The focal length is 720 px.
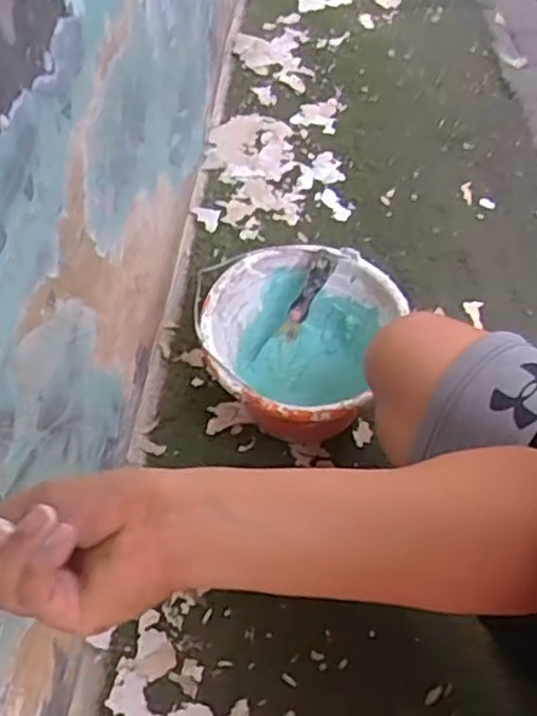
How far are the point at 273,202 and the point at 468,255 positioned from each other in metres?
0.328

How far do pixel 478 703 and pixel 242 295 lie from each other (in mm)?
540

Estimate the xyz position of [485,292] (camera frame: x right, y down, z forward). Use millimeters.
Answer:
(336, -102, 1100)

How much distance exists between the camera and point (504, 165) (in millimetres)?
1269

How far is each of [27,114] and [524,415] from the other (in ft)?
1.499

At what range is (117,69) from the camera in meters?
0.744

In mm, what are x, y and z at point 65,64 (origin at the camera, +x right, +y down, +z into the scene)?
(-170, -246, 609)

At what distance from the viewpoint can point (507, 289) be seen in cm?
111.1

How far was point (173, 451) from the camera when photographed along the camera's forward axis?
93.2 centimetres

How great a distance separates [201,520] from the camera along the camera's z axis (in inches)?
14.60

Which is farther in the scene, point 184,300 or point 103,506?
point 184,300

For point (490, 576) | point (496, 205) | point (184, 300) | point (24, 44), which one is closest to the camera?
point (490, 576)

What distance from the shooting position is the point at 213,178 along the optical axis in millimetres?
1206

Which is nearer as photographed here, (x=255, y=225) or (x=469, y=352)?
(x=469, y=352)

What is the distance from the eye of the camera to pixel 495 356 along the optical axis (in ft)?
2.102

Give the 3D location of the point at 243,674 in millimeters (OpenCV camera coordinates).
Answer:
(-26, 342, 794)

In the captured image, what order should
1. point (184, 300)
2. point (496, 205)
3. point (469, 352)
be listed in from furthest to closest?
point (496, 205)
point (184, 300)
point (469, 352)

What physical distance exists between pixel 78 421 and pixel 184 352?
1.014ft

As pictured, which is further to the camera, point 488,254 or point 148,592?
point 488,254

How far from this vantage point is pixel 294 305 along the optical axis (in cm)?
92.7

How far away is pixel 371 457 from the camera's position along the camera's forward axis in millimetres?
949

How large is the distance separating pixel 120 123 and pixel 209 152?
48.5 centimetres

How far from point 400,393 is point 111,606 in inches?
14.99
